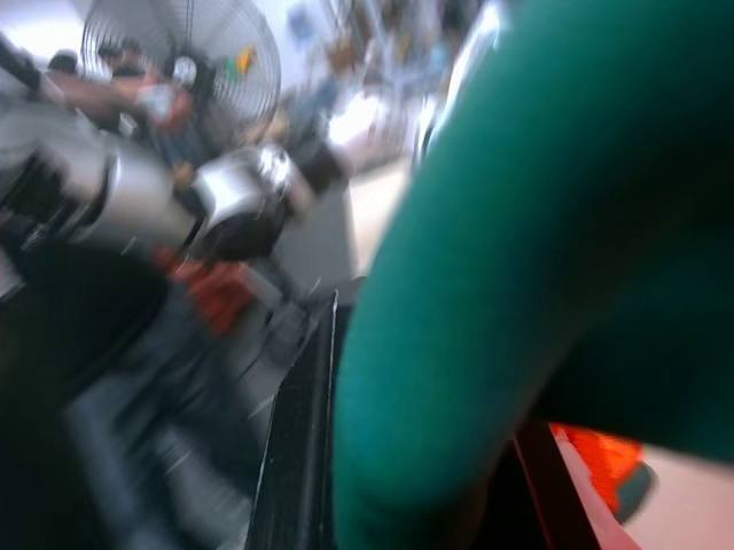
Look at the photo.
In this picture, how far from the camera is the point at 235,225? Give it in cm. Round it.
The camera is 38 cm from the point at 235,225.
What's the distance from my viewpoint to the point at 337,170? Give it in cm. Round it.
Around 43 cm.
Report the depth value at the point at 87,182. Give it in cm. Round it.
Its depth is about 29 cm.
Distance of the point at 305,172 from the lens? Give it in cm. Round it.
Somewhere near 41 cm.
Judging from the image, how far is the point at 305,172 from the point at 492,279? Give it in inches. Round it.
15 in
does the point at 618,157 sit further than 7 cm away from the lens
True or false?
false
